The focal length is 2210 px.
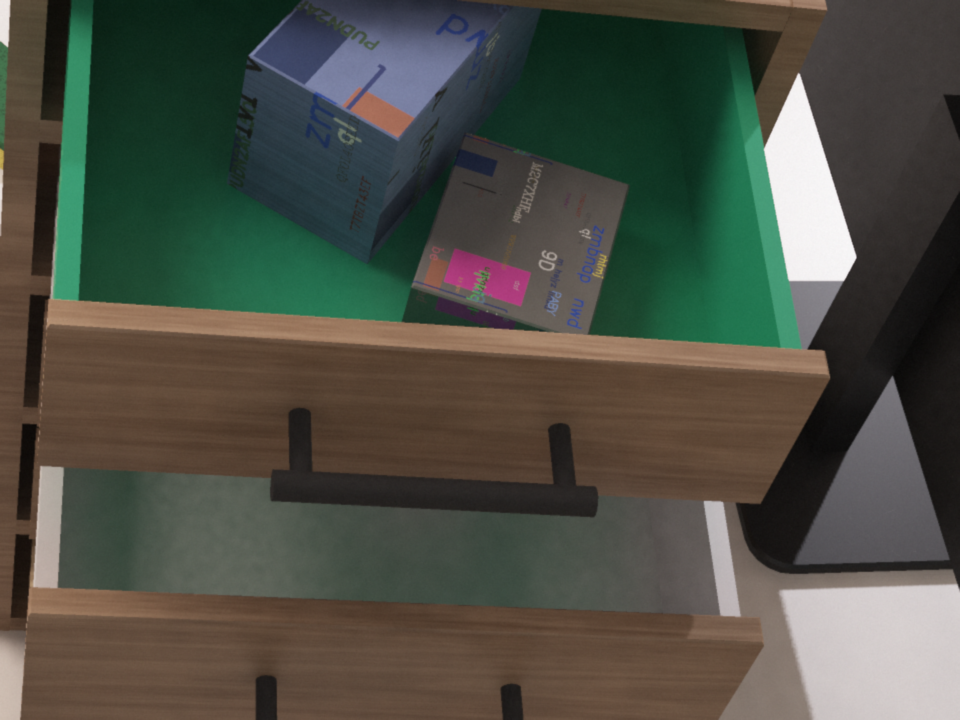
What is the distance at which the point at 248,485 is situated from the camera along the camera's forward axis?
918 mm

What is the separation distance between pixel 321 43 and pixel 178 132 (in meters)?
0.090

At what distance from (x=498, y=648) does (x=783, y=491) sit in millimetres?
578

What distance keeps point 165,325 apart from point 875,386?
0.693 m

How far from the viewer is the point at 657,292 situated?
0.890 meters

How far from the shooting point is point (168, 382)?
0.750 meters

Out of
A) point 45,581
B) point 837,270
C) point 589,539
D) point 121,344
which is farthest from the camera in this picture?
point 837,270

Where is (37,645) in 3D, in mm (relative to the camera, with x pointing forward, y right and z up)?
(788, -158, -102)

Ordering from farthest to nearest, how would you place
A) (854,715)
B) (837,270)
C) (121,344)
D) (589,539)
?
(837,270)
(854,715)
(589,539)
(121,344)

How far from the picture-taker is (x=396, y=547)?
36.00 inches

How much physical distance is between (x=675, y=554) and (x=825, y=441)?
0.486 meters

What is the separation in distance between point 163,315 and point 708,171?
0.265 m

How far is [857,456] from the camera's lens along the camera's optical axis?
4.558ft

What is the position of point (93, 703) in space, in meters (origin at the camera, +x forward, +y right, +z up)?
(0.827, -0.145, -0.129)

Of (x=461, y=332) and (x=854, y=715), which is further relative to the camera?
(x=854, y=715)

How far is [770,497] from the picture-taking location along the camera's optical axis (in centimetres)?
135.7

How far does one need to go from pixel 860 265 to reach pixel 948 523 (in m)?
0.163

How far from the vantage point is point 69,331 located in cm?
72.3

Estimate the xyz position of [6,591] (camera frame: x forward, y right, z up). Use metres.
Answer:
(1.178, -0.253, -0.123)

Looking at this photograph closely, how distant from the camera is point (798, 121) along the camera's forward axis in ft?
5.149

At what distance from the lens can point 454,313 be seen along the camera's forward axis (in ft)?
2.749

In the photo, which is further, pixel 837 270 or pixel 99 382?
pixel 837 270
